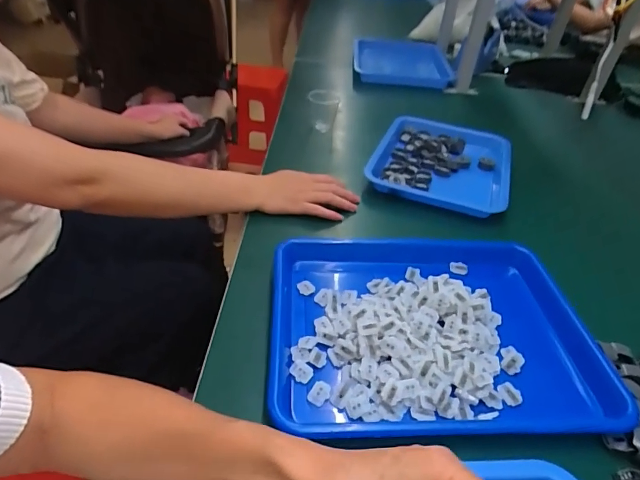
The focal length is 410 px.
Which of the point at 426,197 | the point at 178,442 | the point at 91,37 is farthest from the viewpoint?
the point at 91,37

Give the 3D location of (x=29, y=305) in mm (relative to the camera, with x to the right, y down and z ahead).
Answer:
(-434, 98, 614)

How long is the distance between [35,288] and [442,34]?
1.216 m

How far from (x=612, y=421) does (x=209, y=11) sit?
47.55 inches

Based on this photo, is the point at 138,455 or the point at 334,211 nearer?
the point at 138,455

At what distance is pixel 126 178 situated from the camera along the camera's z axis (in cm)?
48.1

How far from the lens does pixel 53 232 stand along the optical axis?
0.681m

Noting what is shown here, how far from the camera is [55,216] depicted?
69.0cm

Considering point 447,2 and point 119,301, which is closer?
point 119,301

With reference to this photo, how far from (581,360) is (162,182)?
22.37 inches

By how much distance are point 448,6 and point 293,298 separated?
1060mm

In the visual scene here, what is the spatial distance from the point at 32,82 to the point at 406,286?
2.419 ft

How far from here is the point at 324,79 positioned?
117.6 centimetres

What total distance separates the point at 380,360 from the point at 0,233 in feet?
1.861

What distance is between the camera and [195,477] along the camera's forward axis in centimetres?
27.5

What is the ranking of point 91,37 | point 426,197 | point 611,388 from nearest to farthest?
point 611,388 < point 426,197 < point 91,37

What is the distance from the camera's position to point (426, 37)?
126.8 centimetres

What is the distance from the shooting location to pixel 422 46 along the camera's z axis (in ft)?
3.905

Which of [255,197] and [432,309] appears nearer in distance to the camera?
[432,309]

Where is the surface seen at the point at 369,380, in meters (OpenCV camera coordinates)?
(0.046, 0.131, 0.383)

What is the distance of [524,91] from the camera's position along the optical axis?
42.48 inches

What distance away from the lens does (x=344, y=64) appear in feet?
3.696

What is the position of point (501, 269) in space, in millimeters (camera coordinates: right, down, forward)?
(234, 38, 531)
